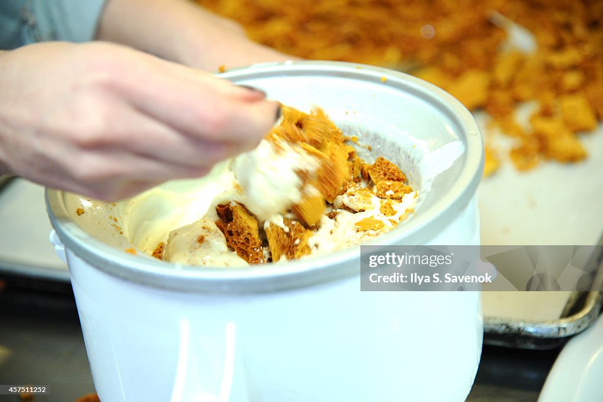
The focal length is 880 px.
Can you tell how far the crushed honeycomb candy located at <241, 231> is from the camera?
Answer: 383 mm
